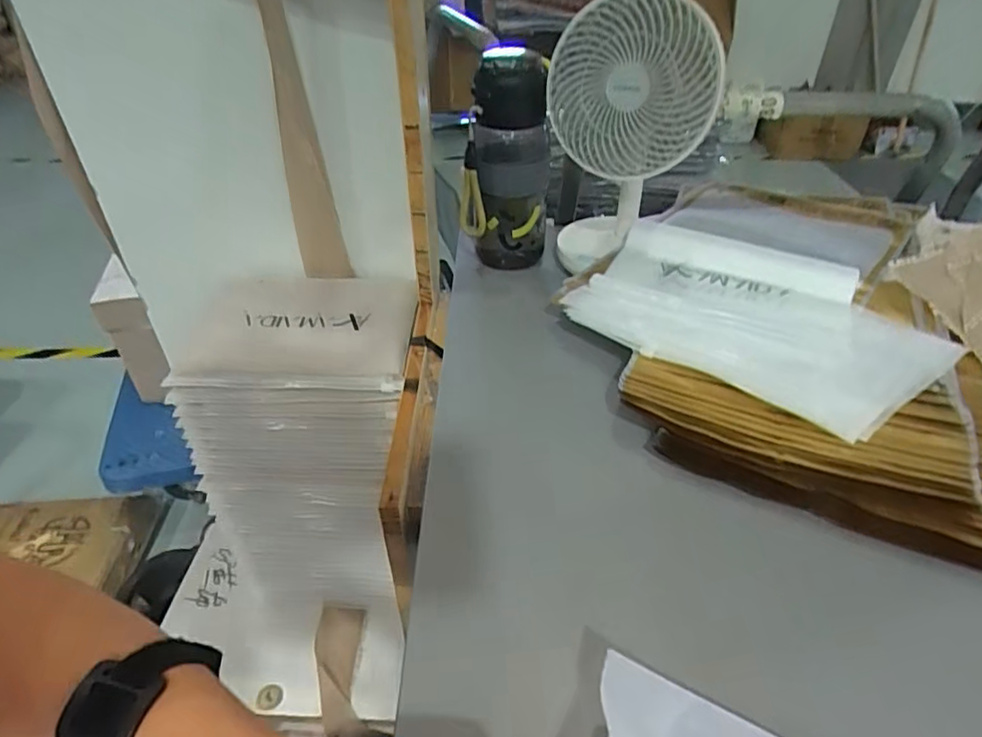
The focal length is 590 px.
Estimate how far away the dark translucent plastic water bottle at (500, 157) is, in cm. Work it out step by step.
Edges: (516, 46), (499, 269)
Physical span ≈ 24.3 cm
Span in the image = sqrt((516 - 499)^2 + (269 - 46)^2) = 224 px
Distance from the camera = focal length * physical span / span in the image = 590 * 24.3 / 224 = 64.0 cm
